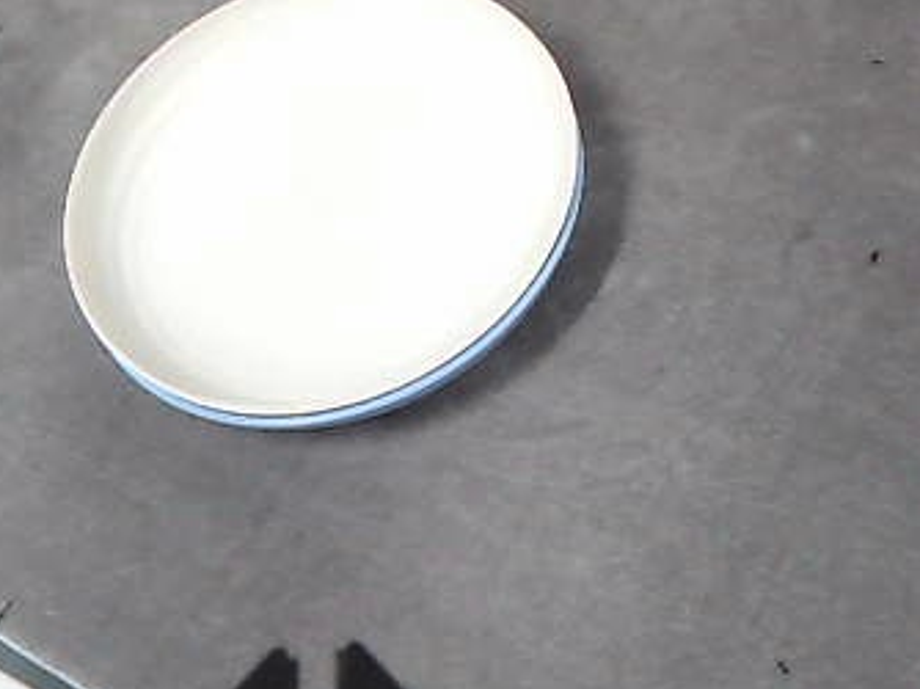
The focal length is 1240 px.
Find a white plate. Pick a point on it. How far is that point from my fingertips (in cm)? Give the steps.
Where the fingertips would meet: at (321, 688), depth ≈ 12.3 cm
White plate: at (329, 188), depth ≈ 50.0 cm
Forward = object depth - fingertip depth = 50.0 - 12.3 = 37.7 cm
Right of the fingertips ≈ 0.6 cm
Down from the fingertips ≈ -11.1 cm
Total distance = √(forward² + right² + down²) = √(37.7² + 0.6² + (-11.1)²) = 39.3 cm
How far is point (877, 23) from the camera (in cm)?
46.9
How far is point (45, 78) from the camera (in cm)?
60.3
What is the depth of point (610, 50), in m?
0.504
